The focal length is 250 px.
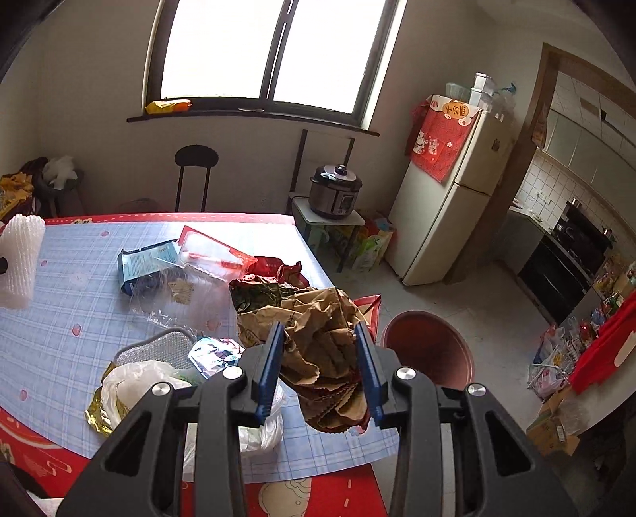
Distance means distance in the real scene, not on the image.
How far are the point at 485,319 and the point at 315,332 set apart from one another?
2166 mm

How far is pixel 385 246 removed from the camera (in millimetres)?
1767

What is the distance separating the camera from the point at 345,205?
1.32 metres

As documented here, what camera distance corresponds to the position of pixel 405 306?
160.6 centimetres

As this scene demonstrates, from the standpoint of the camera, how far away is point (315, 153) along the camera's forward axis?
4.778 ft

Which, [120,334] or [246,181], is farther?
[246,181]

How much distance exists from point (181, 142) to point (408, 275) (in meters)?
1.72

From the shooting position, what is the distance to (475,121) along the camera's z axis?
3.292ft

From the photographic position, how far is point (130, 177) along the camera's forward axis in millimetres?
1059

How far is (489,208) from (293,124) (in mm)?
1510

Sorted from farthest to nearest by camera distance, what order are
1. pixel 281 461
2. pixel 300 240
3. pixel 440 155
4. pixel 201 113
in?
pixel 440 155 > pixel 201 113 > pixel 300 240 > pixel 281 461

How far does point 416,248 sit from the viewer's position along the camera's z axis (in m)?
1.60

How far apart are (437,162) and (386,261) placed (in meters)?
0.90

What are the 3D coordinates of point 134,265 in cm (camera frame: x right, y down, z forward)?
(-37.4, 0.1, 40.3)

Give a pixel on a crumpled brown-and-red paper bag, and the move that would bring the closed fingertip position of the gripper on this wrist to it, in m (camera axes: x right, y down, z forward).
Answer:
(314, 330), offset (-0.002, -0.003, -0.008)

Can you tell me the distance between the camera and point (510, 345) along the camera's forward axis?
1.50 meters

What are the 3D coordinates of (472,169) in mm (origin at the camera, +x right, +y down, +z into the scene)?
(930, -567, 1169)

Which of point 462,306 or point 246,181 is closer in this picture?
point 246,181
